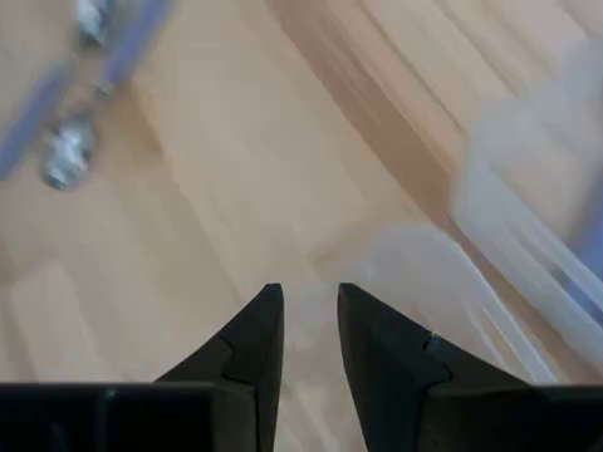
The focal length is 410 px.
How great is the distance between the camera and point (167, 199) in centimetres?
25.6

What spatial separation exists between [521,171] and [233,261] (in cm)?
17.3

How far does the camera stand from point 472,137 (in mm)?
245

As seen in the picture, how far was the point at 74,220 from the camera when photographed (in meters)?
0.260

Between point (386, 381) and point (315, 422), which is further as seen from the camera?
point (315, 422)

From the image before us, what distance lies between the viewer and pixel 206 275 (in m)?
0.242

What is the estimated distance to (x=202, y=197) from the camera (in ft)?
0.833

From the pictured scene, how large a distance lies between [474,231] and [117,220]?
0.216 meters

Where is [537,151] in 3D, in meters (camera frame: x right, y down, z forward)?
(0.133, -0.042, 0.238)

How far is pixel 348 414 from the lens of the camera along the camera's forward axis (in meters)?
0.215

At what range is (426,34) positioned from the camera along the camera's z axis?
26.4cm

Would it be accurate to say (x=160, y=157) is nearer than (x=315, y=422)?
No

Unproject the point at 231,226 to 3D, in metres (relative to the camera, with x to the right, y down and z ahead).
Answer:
(-0.043, 0.000, 0.248)

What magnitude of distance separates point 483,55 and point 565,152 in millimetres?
76

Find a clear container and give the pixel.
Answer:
(430,283)

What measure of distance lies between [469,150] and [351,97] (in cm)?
7.8

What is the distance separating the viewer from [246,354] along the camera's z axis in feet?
0.217

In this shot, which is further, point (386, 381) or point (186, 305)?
point (186, 305)
